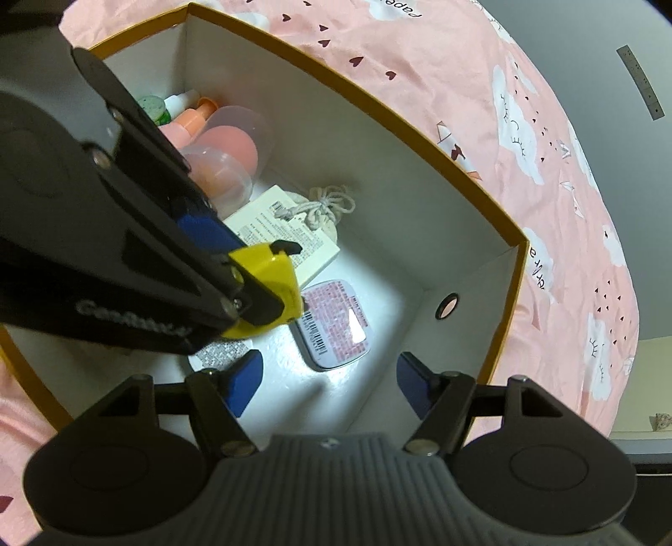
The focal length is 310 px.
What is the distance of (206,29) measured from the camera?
0.522 ft

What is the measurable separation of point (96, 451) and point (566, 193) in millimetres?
829

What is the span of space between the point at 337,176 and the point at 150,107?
0.157 meters

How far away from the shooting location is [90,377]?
15.5cm

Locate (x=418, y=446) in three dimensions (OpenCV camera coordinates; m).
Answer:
(0.018, 0.033, 0.056)

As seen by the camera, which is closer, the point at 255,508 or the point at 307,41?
the point at 255,508

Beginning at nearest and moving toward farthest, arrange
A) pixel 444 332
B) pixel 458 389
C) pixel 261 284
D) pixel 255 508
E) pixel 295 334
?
pixel 255 508, pixel 458 389, pixel 261 284, pixel 444 332, pixel 295 334

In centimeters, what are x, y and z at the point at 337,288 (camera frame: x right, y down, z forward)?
(0.4, 0.4, 22.1)

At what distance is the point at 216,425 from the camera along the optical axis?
0.205 feet

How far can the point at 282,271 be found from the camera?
141 millimetres

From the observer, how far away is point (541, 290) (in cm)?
42.4

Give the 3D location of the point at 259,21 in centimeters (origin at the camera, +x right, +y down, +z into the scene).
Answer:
(-6.9, -25.1, 21.9)

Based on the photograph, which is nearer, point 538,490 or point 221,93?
point 538,490

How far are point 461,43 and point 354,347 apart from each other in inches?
19.14

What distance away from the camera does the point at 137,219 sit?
66mm

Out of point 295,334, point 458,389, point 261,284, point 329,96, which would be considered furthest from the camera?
point 295,334

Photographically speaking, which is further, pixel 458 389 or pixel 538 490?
pixel 458 389

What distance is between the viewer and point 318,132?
19.6cm

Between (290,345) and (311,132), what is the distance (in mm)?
148

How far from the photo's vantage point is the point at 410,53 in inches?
13.11

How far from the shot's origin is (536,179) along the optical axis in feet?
1.578

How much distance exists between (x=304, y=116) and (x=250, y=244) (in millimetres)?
94
